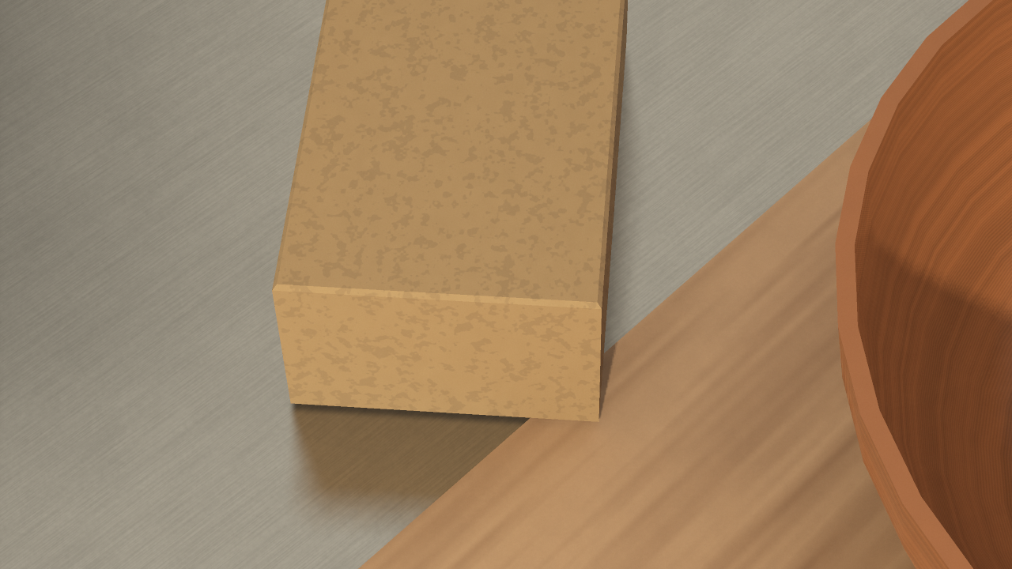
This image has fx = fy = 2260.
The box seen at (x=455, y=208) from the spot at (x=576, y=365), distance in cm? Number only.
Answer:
3.5
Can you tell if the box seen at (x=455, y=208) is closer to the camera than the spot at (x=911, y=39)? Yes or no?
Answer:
Yes
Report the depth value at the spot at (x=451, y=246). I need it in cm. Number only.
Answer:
39.0
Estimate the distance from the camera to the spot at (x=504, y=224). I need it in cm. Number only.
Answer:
39.3
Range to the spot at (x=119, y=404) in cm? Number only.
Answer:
41.5
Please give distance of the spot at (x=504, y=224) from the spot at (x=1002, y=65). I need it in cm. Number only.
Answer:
9.2
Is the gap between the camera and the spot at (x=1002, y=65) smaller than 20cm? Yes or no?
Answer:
No
